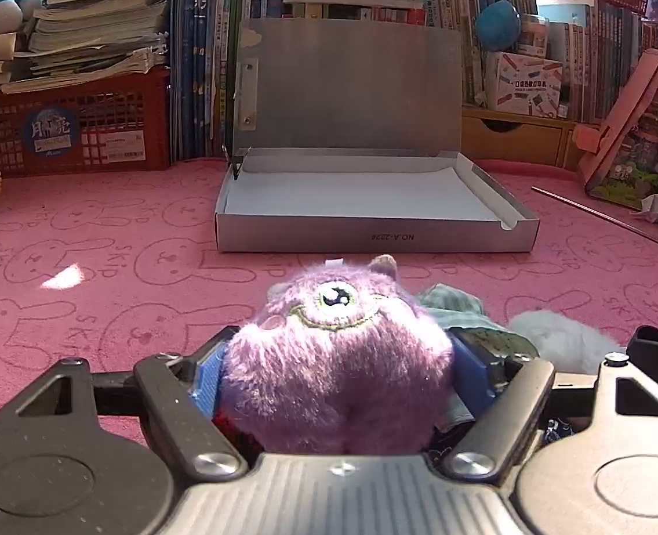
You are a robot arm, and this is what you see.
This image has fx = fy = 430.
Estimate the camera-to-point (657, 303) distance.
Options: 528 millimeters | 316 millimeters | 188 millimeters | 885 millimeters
316 millimeters
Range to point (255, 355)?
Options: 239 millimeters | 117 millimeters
117 millimeters
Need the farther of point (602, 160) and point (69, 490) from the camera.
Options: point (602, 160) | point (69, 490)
point (602, 160)
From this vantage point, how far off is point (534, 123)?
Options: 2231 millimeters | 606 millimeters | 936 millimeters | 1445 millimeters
606 millimeters
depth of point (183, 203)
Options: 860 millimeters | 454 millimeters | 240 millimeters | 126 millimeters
454 millimeters
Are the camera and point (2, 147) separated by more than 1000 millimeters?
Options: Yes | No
No
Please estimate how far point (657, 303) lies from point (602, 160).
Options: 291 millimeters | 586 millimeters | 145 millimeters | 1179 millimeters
291 millimeters
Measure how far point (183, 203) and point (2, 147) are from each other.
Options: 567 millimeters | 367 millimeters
367 millimeters
